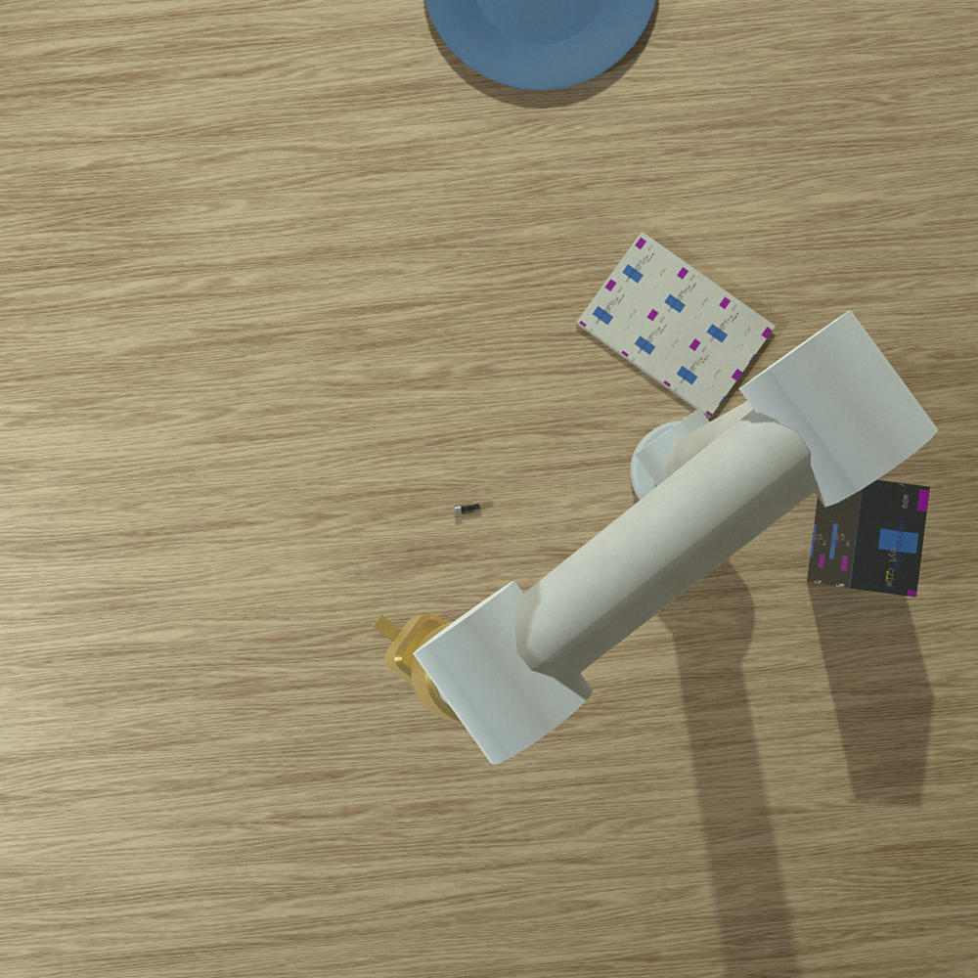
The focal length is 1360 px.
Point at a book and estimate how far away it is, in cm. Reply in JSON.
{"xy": [675, 325], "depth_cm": 146.5}
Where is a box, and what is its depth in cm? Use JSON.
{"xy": [871, 539], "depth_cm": 128.2}
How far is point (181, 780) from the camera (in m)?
1.465
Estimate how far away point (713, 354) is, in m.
1.463
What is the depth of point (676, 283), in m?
1.466
